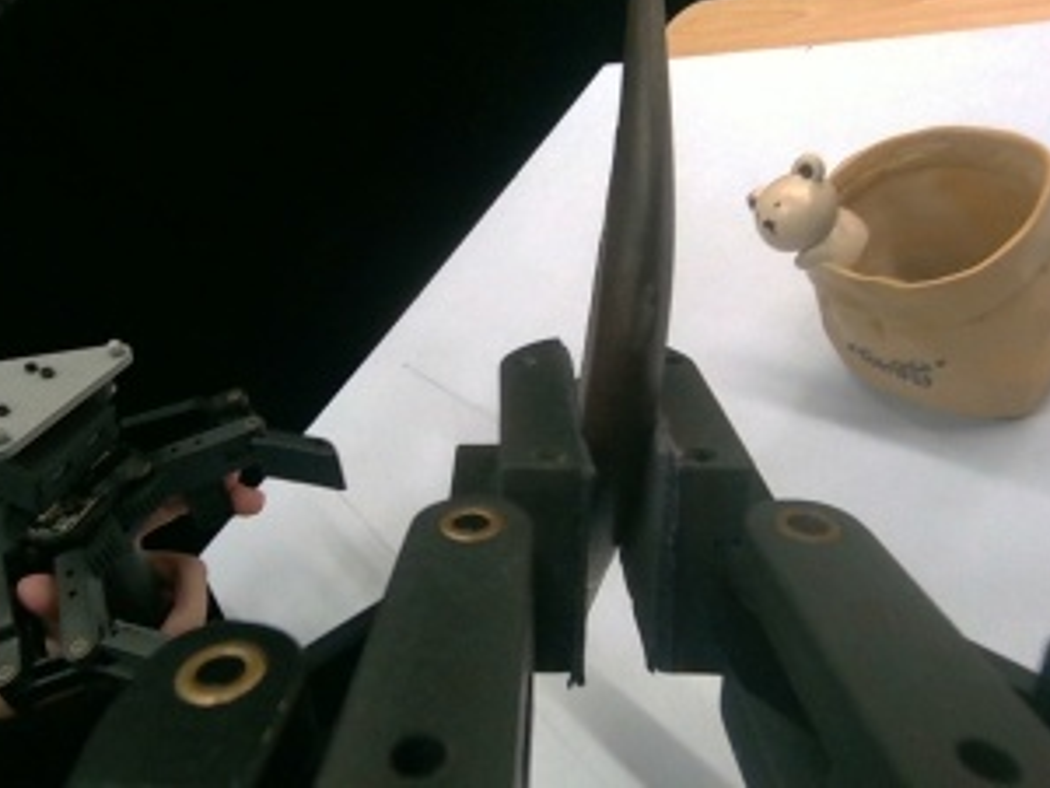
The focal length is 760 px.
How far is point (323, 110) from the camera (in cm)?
112.0
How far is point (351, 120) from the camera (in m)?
1.14
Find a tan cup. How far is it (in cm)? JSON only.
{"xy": [957, 313], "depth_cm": 22.4}
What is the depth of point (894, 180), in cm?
27.3
